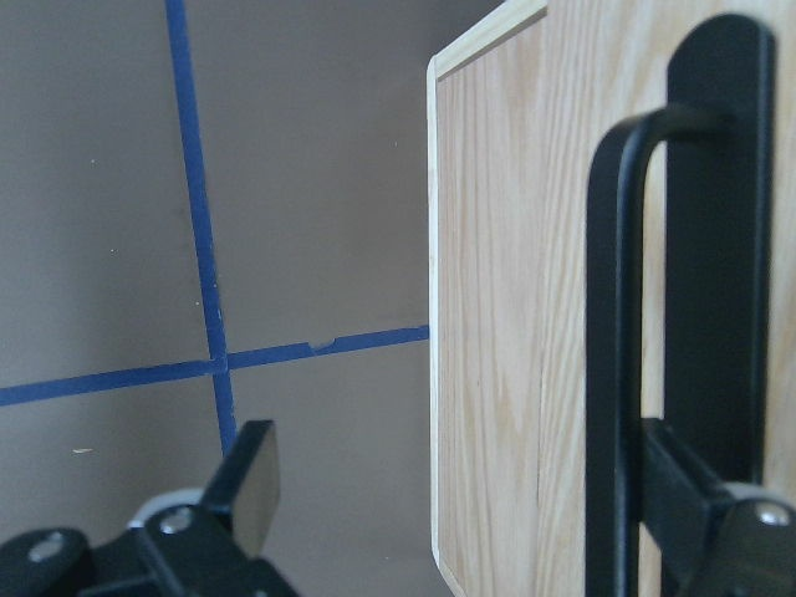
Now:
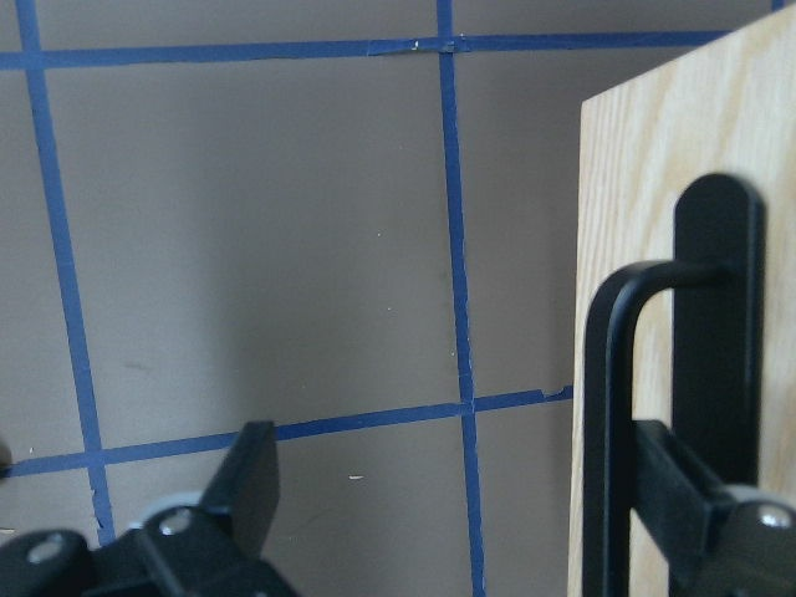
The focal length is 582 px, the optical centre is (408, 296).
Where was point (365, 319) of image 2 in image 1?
[80, 262]
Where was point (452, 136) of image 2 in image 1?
[181, 45]
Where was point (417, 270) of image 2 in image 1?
[145, 204]
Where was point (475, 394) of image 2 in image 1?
[228, 350]
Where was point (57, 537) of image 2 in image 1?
on the gripper
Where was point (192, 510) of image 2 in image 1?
on the gripper
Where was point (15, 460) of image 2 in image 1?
out of view
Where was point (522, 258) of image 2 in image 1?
[277, 192]
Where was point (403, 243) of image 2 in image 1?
[125, 171]
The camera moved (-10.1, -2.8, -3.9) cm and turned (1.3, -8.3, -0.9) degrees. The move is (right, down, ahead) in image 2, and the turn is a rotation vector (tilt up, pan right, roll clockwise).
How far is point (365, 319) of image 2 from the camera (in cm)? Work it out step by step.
Same point in image 1: (80, 262)
Lens distortion: small
With the camera's turn undone = (80, 262) rotated by (-1.3, 8.3, 0.9) degrees = (184, 273)
Disparity in x = 184 − 365 = -181 px
Pixels from centre = 184 − 408 = -224 px
Depth = (focal length × move right − pixels from centre × move ahead) / disparity = (582 × (-10.1) − (-224) × (-3.9)) / (-181) = (-5878.2 − 873.6) / (-181) = -6751.8 / (-181) = 37.3 cm
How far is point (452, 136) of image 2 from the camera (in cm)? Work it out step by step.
Same point in image 1: (181, 45)
Lens distortion: small
With the camera's turn undone = (181, 45) rotated by (-1.3, 8.3, 0.9) degrees = (279, 68)
Disparity in x = 279 − 452 = -173 px
Pixels from centre = 279 − 408 = -129 px
Depth = (focal length × move right − pixels from centre × move ahead) / disparity = (582 × (-10.1) − (-129) × (-3.9)) / (-173) = (-5878.2 − 503.1) / (-173) = -6381.3 / (-173) = 36.9 cm
